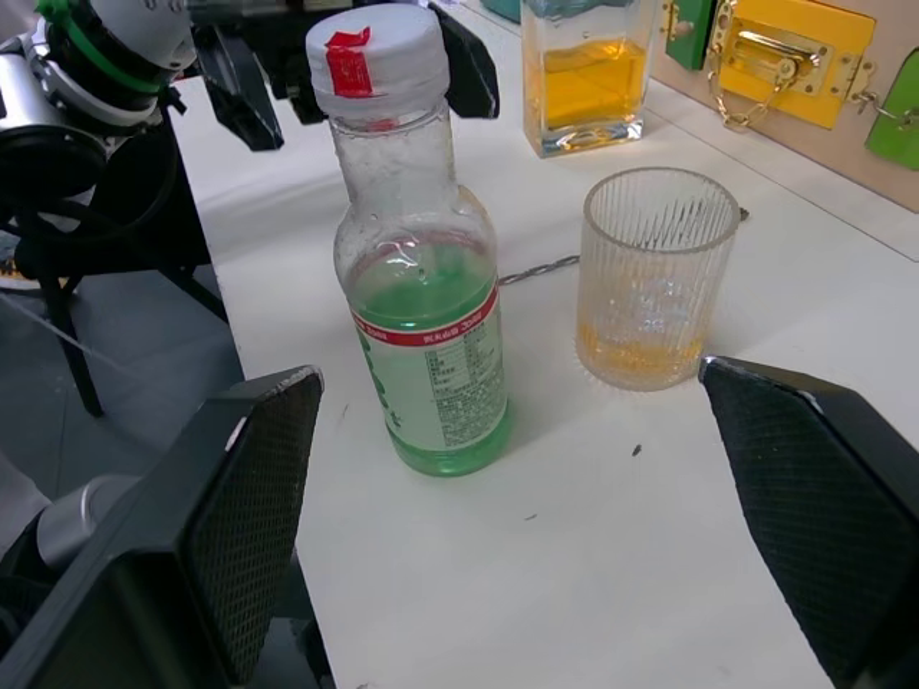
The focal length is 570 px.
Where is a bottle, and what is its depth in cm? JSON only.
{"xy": [427, 273], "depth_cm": 19.2}
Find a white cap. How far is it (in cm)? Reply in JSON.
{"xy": [376, 50], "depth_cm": 14.3}
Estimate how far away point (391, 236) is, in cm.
18.8
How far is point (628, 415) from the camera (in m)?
0.29
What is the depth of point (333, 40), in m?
0.15
